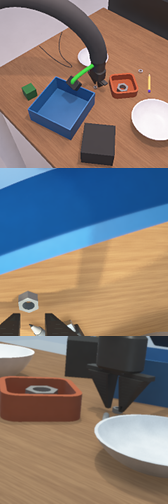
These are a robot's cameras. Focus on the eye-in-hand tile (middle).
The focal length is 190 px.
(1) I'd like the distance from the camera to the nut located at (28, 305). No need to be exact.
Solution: 5 inches from the camera.
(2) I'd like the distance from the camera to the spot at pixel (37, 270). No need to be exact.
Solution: 4 inches from the camera.
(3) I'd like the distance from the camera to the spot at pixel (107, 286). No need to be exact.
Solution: 5 inches from the camera.
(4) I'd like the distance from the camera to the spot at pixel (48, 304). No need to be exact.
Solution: 5 inches from the camera.
